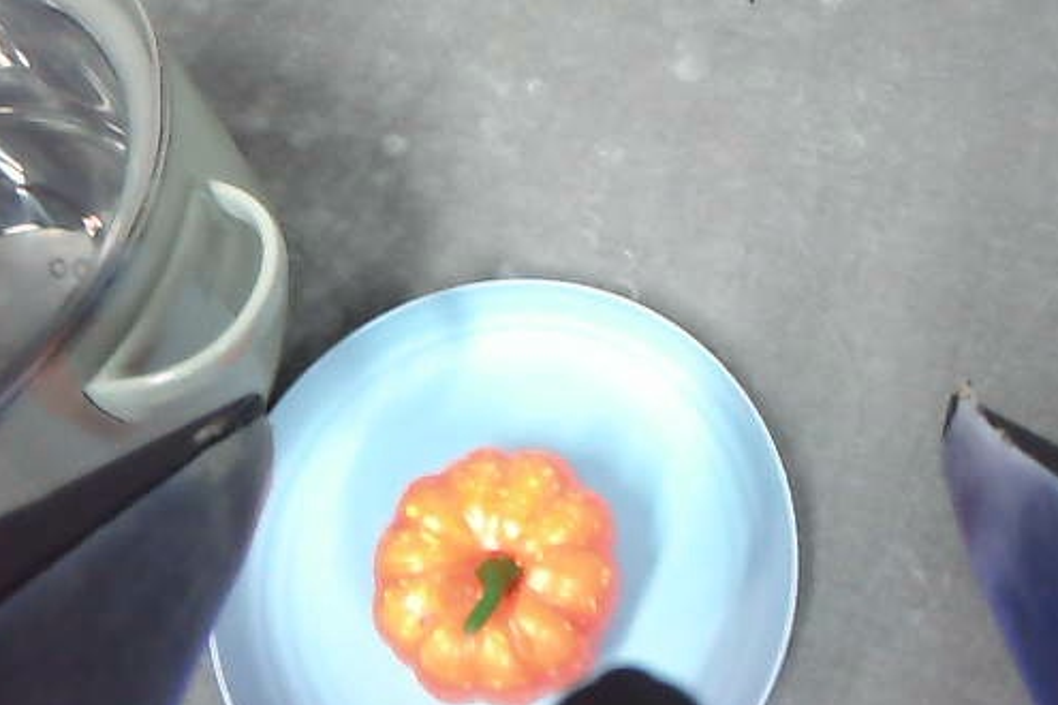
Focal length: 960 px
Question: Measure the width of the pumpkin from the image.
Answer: The pumpkin: about 7.5 centimeters.

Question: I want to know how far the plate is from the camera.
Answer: That's 38.6 centimeters.

